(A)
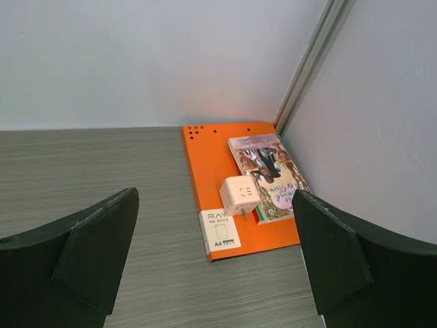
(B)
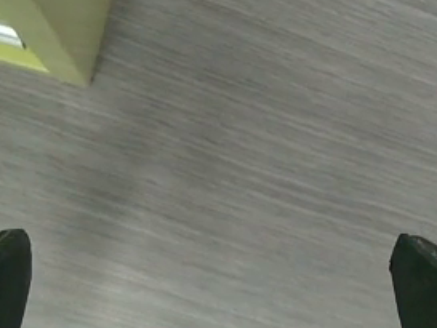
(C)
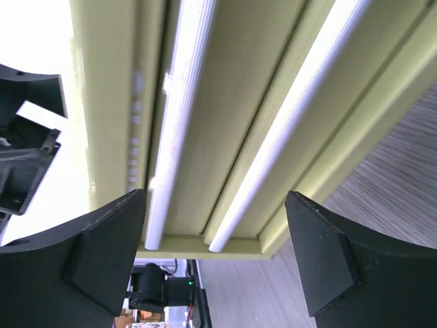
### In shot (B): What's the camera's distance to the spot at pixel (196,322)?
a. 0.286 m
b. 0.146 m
a. 0.286 m

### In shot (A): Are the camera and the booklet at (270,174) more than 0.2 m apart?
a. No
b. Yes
b. Yes

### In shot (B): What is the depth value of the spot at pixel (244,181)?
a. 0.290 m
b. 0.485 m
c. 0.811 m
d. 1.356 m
a. 0.290 m

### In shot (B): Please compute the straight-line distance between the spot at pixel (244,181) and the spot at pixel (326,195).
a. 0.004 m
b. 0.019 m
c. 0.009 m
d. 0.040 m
d. 0.040 m

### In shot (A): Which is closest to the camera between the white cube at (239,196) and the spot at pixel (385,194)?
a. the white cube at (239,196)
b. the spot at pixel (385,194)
b. the spot at pixel (385,194)

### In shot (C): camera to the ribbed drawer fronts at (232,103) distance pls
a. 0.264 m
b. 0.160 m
b. 0.160 m

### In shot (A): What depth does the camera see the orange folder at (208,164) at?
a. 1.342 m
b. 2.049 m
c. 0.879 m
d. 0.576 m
d. 0.576 m

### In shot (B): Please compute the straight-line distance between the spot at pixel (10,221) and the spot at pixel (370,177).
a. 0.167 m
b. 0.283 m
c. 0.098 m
a. 0.167 m

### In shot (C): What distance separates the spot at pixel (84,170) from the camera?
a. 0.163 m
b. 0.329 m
a. 0.163 m

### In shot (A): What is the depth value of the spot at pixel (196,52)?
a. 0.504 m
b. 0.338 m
a. 0.504 m

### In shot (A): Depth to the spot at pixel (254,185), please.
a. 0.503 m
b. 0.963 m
a. 0.503 m

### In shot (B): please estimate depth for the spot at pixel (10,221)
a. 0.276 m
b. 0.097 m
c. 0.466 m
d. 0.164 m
a. 0.276 m

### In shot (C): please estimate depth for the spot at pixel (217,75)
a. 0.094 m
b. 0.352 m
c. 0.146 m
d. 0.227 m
c. 0.146 m

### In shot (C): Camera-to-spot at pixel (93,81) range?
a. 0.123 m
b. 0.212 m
a. 0.123 m

